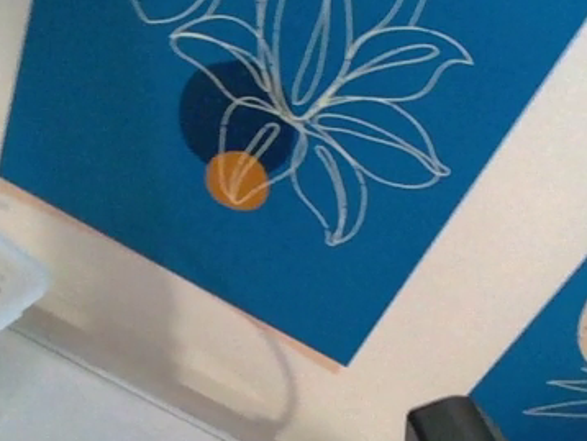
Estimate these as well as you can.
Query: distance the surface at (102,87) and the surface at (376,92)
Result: It's about 25.3 cm.
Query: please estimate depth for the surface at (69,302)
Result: The surface at (69,302) sits about 74.0 cm away.
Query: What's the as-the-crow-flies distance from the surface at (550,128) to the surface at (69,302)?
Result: Estimated: 53.7 cm.
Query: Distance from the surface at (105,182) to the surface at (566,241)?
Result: Around 44.3 cm, point to point.
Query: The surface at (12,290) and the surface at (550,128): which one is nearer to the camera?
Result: The surface at (550,128) is closer to the camera.
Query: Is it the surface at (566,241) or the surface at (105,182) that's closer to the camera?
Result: It looks like the surface at (566,241) is nearer.
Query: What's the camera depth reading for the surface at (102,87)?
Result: Close to 62.0 cm.
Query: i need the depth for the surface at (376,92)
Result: Around 55.1 cm.
